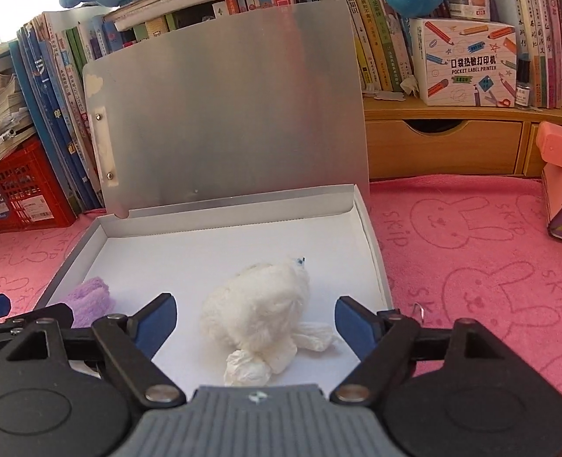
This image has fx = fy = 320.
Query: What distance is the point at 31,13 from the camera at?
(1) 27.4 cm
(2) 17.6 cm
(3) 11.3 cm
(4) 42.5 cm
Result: 4
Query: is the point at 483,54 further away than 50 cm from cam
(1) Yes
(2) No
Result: 2
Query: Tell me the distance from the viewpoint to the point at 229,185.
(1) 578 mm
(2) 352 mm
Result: 2
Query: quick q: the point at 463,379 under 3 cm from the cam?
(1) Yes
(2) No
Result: 2
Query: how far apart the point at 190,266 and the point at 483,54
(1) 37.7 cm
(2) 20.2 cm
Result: 1
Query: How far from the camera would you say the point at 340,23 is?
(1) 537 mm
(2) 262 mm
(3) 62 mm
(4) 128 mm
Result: 2
